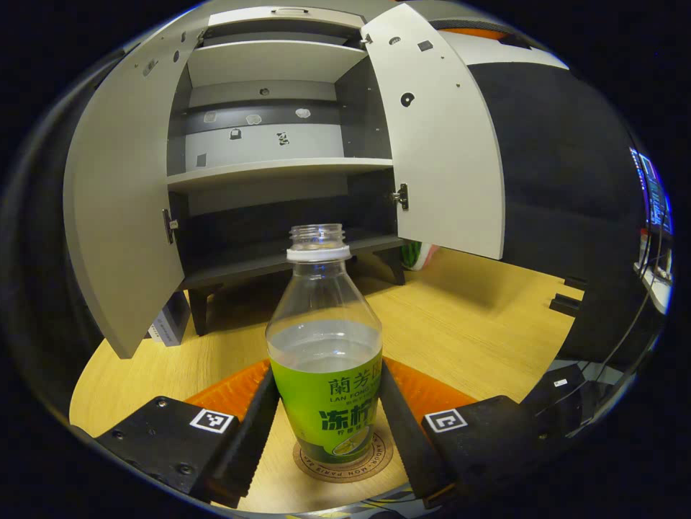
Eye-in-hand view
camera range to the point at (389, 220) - 51.3cm.
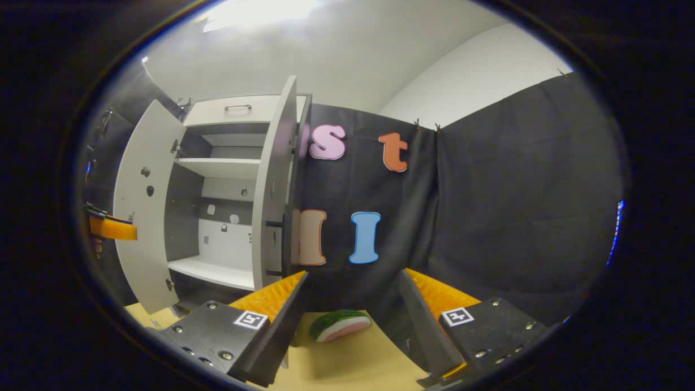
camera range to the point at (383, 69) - 163.7cm.
